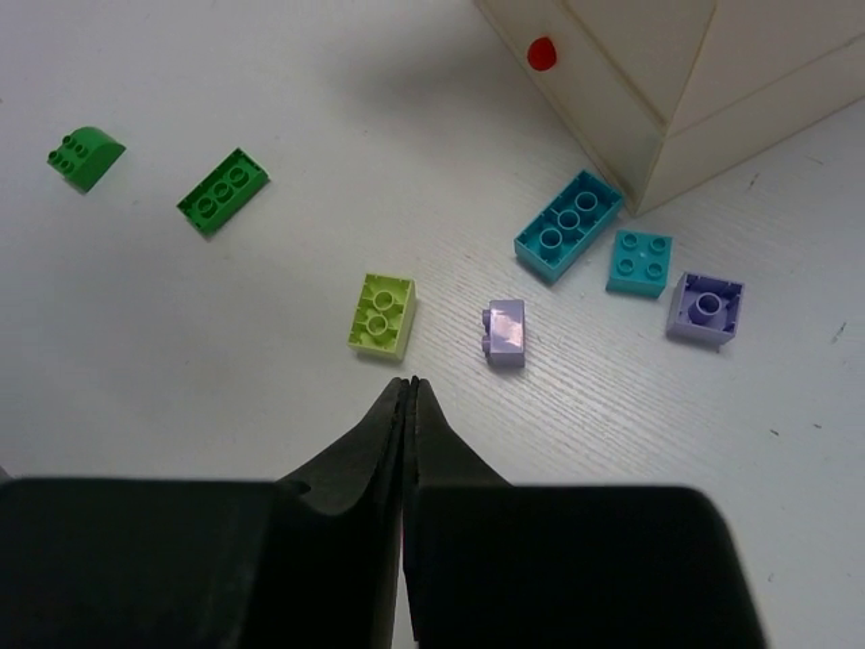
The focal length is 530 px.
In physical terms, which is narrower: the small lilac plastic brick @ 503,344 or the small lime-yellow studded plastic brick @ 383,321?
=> the small lilac plastic brick
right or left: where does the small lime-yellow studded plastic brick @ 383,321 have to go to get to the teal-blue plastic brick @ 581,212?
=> right
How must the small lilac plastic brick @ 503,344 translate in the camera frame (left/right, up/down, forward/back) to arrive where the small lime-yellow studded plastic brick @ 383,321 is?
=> 7.0 centimetres left / 1.3 centimetres up / 3.3 centimetres forward
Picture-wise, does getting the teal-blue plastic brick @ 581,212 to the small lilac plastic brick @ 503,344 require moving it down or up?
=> down
